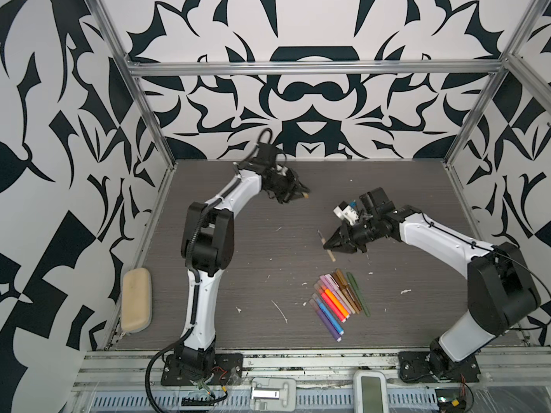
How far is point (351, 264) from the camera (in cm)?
94.6
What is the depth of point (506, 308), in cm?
46.2
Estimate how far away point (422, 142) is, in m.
1.209
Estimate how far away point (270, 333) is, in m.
0.808
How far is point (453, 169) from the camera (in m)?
1.266
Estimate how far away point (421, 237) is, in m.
0.598
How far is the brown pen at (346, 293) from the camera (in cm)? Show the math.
Opposite edges: (332, 273), (360, 313)
True size ≈ 13.8 cm
Size in pixels = √((360 − 332)² + (313 − 273)²) = 49 px
Focal length ≈ 290 px
Depth = focal length × true size ÷ size in pixels = 290 × 13.8 ÷ 49 = 81.7 cm
